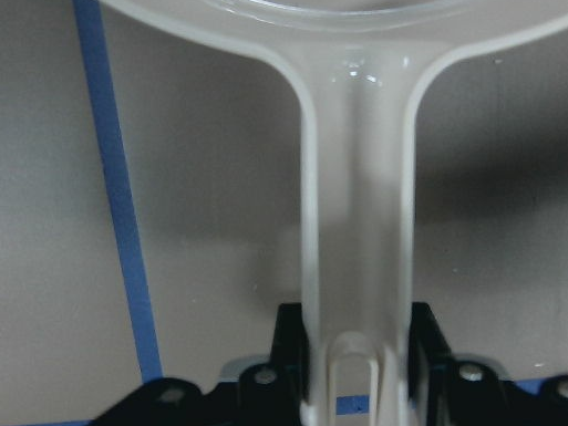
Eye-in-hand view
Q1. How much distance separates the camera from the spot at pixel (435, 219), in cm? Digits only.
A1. 22.0

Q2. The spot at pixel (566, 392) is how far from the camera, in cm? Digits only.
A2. 10.0

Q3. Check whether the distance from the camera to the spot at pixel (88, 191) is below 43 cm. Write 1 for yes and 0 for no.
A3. 1

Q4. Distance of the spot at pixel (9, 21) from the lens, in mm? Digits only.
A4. 203

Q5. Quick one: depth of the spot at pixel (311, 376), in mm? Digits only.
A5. 158

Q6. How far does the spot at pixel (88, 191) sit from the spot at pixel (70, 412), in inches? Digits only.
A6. 4.1

